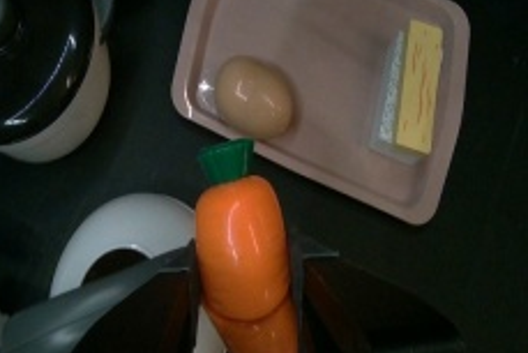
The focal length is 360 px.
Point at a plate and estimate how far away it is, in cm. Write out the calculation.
Location: (328, 40)
Edge pixels: (190, 6), (460, 125)
Size in the image = sqrt((460 - 190)^2 + (125 - 6)^2) = 295 px
Physical size ≈ 23.3 cm
Depth = focal length * physical size / size in the image = 360 * 23.3 / 295 = 28.4 cm
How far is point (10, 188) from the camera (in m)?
0.281
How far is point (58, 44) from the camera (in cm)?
21.6
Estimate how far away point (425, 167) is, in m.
0.288
